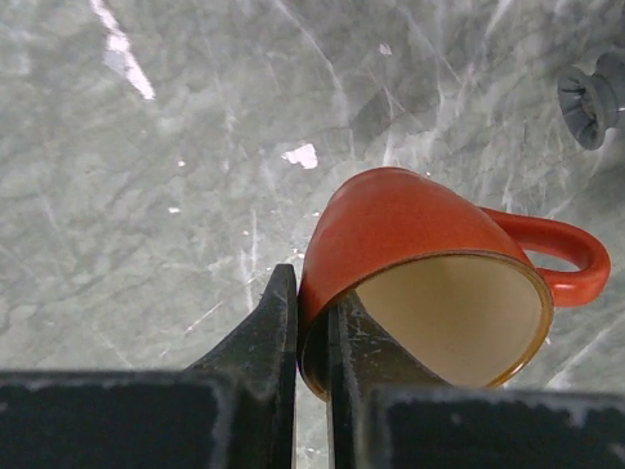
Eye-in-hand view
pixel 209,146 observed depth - 20.9 centimetres
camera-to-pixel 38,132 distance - 20.9 centimetres
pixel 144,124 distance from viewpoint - 20.6 centimetres
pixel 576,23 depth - 18.0 centimetres
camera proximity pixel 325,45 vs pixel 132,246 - Pixel 325,45
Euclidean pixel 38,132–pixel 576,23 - 21.7 centimetres
